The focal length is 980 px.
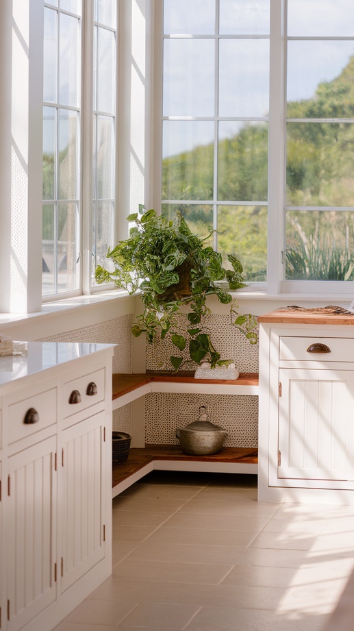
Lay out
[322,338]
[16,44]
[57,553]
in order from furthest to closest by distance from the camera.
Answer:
[322,338]
[16,44]
[57,553]

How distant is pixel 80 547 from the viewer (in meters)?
3.68

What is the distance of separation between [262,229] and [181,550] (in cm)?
211

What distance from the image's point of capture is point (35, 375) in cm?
315

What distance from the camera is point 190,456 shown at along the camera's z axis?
5.53 m

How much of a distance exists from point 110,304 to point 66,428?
187 centimetres

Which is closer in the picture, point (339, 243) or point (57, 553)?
point (57, 553)

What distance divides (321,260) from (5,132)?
7.15ft

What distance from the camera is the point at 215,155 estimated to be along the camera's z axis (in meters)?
5.74

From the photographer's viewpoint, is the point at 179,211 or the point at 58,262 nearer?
the point at 58,262

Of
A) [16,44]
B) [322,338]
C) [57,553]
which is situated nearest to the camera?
[57,553]

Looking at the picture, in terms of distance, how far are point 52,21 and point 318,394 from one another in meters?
2.28

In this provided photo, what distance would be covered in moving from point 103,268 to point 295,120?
4.66 feet

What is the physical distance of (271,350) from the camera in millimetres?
5092

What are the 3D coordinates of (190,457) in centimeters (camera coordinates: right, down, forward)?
(7, 79, 551)

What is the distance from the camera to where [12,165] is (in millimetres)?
4243

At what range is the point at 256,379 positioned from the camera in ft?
18.0

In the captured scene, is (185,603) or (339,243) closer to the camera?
(185,603)

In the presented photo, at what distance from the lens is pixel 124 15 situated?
5.65 m

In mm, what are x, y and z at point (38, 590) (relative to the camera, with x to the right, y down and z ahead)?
(-458, 905, 3310)

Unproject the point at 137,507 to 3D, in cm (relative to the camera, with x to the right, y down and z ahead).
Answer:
(-20, 97, 504)

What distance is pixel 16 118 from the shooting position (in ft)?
13.9

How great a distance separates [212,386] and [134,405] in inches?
24.8
